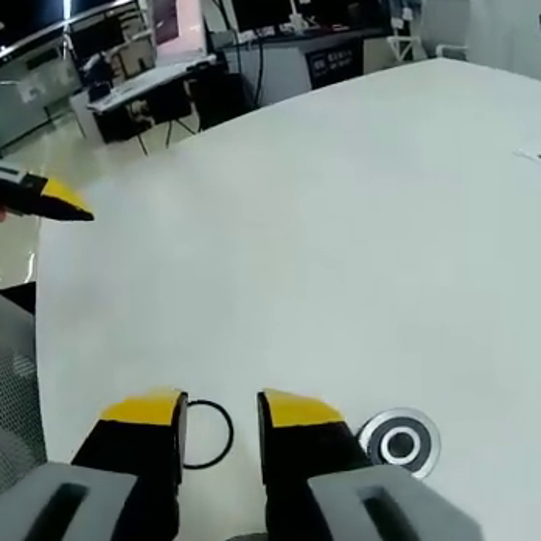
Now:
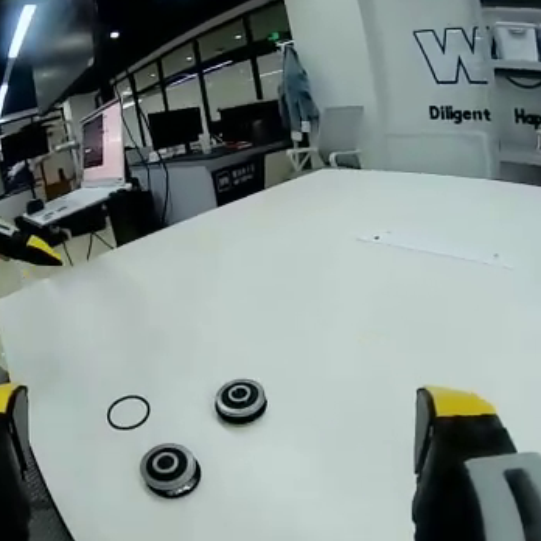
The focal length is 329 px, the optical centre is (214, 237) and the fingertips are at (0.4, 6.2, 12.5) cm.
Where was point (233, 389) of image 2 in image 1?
[391, 435]
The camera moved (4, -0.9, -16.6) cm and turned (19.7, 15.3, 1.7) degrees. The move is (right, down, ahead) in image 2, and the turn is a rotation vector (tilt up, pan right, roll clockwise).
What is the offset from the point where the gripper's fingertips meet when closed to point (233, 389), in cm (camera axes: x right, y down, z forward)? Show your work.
Match in image 1: (391, 435)
Lens distortion: too large to triangulate
Estimated depth ≈ 26.0 cm
Right of the camera ≈ 1.7 cm
Down from the camera ≈ 13.0 cm
Offset = (right, down, depth) − fingertips = (1.7, 13.0, 26.0) − (0.4, 6.2, 12.5) = (1.3, 6.8, 13.5) cm
Is that point where the fingertips would close? no
